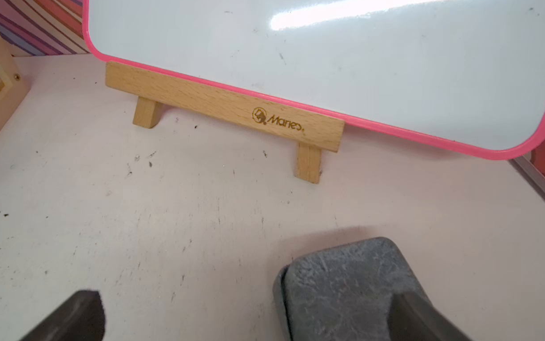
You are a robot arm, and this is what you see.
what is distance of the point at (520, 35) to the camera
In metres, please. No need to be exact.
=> Around 0.17 metres.
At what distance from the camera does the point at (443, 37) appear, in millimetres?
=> Around 181 millimetres.
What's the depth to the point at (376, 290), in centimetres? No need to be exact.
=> Around 16 centimetres.
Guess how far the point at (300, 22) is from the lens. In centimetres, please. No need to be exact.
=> Around 20 centimetres.
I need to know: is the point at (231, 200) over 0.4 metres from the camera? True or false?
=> False.
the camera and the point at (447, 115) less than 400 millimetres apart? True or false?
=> True.
